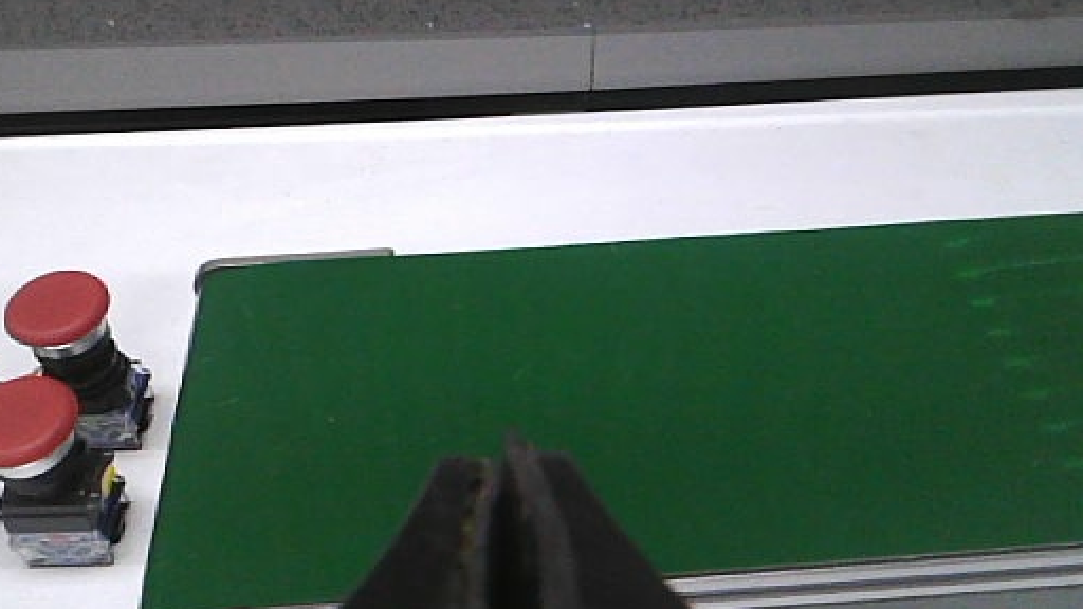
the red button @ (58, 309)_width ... 37 mm.
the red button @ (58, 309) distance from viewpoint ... 391 mm.
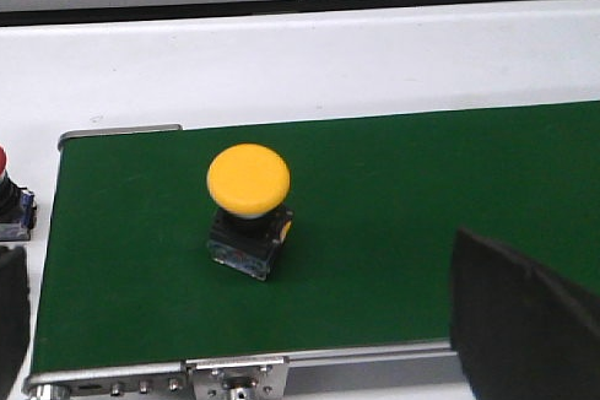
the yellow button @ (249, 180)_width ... 38 mm.
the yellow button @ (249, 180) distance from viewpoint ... 279 mm.
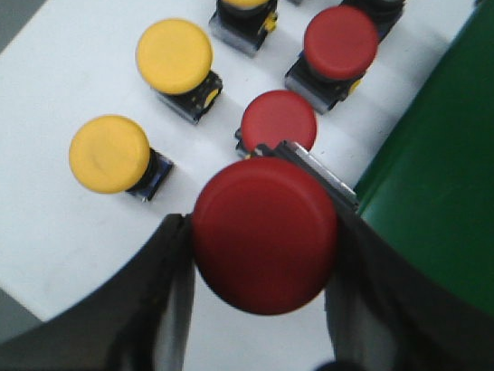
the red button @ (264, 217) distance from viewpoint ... 112 mm.
